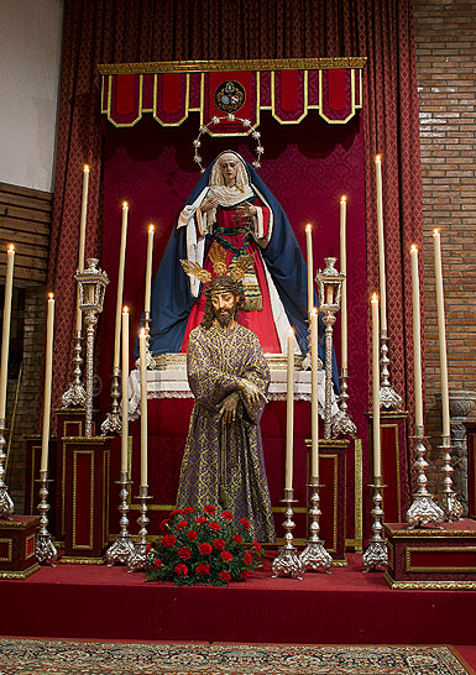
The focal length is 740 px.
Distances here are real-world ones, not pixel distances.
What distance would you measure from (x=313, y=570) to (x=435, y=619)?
0.78 metres

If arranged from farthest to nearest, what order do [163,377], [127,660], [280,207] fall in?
[280,207] → [163,377] → [127,660]

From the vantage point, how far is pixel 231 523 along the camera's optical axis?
379 cm

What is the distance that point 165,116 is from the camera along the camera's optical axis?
6299mm

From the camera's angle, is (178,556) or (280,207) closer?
(178,556)

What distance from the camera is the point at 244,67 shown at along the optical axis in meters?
6.29

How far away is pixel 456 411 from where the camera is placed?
6072 millimetres

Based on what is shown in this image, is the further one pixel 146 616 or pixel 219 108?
pixel 219 108

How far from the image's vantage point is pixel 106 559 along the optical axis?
3971mm

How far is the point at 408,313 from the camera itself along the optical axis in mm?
6299

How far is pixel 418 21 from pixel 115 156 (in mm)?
3053

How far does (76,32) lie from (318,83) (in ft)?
7.72

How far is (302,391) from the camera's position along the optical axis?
4806 millimetres

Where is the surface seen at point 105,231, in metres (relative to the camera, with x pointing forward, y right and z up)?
(6.51, -1.17, 0.94)

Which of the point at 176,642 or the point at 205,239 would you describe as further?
the point at 205,239

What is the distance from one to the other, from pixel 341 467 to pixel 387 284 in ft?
7.97

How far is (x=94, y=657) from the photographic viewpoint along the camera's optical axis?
305 cm

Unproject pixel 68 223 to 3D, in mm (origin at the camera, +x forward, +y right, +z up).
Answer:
(6475, -1496, 1010)

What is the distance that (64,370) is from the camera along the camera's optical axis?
626cm

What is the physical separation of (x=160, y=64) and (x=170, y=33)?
671 mm

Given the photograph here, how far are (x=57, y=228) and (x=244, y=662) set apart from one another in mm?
4533

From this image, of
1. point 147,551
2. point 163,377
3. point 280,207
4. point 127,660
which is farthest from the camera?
point 280,207

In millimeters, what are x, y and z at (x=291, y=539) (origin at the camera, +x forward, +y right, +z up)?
(3615, 261, -995)
